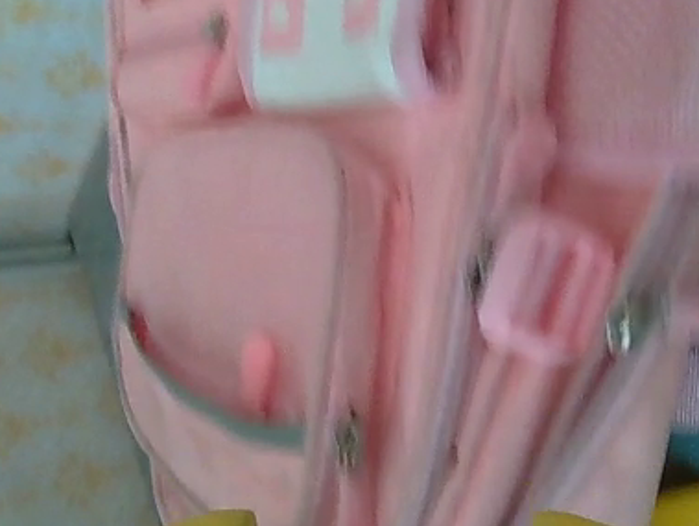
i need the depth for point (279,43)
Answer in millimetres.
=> 261 mm
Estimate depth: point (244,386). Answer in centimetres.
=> 26.8 cm
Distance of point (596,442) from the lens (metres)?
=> 0.185 m
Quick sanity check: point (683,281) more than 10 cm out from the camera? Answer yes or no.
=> Yes
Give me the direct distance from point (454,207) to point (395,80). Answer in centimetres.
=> 4.3 cm
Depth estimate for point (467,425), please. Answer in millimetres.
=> 197 mm
